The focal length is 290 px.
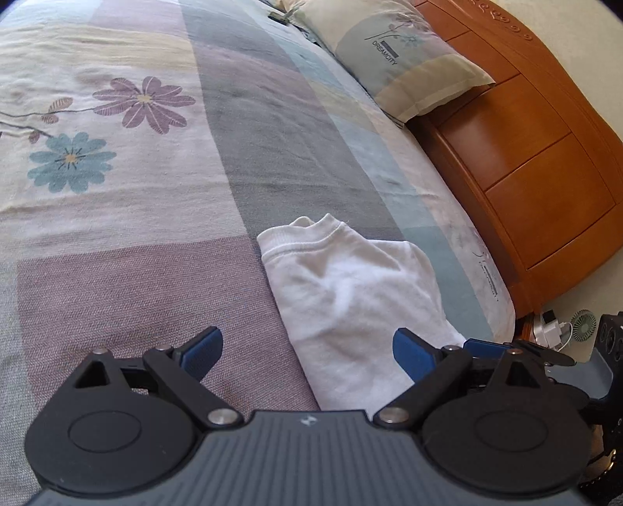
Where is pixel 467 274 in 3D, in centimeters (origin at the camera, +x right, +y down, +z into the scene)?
(29.8, 2.3, 48.5)

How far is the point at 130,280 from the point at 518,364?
19.2 cm

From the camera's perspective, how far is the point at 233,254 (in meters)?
0.20

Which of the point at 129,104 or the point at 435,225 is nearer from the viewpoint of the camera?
the point at 129,104

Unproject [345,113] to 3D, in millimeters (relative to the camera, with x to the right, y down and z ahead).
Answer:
(74, -290, 510)

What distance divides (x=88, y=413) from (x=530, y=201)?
3.007 ft

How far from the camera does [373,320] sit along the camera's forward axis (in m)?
0.22

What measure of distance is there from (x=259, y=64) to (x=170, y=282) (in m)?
0.41

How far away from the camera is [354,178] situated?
1.248 ft

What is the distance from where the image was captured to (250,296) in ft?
0.65

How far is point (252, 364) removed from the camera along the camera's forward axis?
0.17 m

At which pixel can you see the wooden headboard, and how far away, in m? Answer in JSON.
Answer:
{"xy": [537, 156], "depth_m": 0.599}

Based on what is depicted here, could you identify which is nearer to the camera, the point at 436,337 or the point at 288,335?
the point at 288,335

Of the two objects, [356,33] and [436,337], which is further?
[356,33]

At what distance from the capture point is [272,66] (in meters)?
0.42

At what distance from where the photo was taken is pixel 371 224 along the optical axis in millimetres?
346

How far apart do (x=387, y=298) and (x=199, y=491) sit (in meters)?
0.22

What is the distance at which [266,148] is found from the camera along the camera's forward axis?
29.1cm
